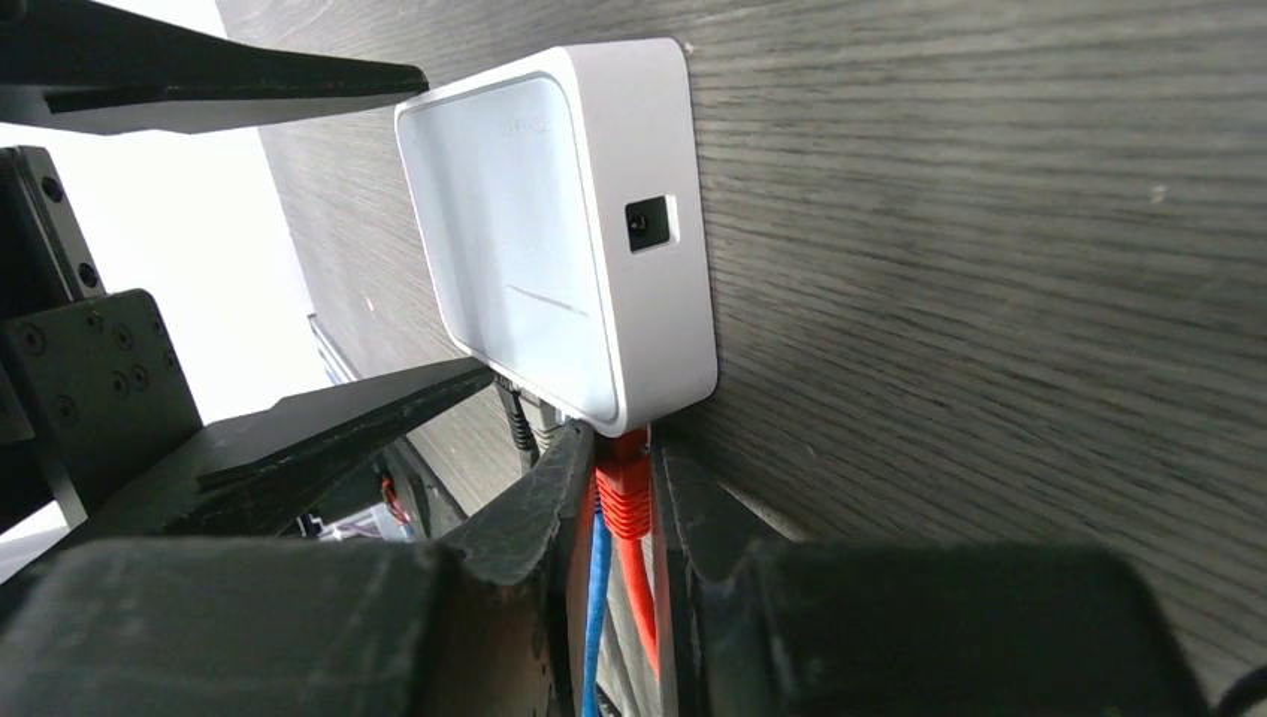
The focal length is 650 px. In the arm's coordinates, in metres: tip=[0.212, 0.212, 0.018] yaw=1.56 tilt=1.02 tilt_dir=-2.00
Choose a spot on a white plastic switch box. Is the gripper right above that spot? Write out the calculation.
White plastic switch box: at (547, 148)
Going straight down, the gripper lands at: (655, 421)
Error right in the picture ≈ 0.002 m
Error up in the picture ≈ 0.067 m
Picture right, in the arm's axes = (cos(yaw), sin(yaw)) = (cos(1.56), sin(1.56)) = (0.011, 1.000)
Picture up, in the arm's axes = (-sin(yaw), cos(yaw)) = (-1.000, 0.011)
Move = error right × picture right + error up × picture up = 0.002 × (0.011, 1.000) + 0.067 × (-1.000, 0.011) = (-0.067, 0.003) m
New position = tip + move = (0.212, 0.212) + (-0.067, 0.003) = (0.145, 0.215) m
Distance to move = √((-0.067)² + 0.003²) = 0.067 m
Lined up (within 0.02 m)? 0.067 ≥ 0.02, so no
